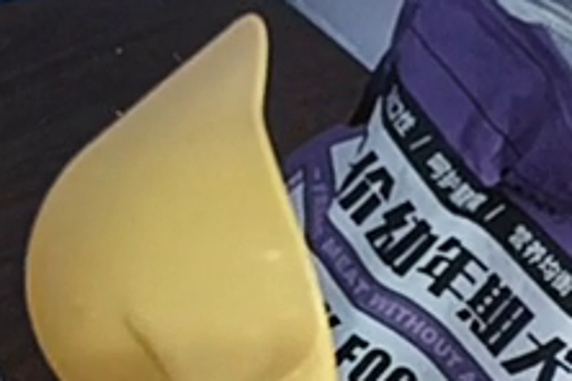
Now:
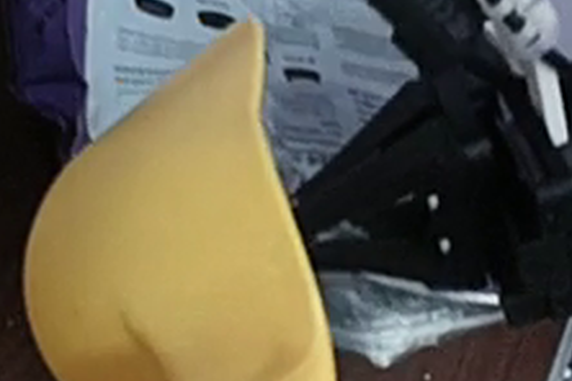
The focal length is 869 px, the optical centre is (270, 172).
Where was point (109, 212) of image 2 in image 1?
moved
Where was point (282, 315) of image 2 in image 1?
moved
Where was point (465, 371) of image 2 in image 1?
out of view
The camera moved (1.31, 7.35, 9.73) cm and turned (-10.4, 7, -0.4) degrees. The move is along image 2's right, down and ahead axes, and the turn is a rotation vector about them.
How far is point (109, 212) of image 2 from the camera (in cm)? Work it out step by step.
Match in image 1: it moved, so can't triangulate
Estimated depth: about 12.8 cm
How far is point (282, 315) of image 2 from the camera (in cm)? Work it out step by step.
Match in image 1: it moved, so can't triangulate
Estimated depth: about 11.3 cm
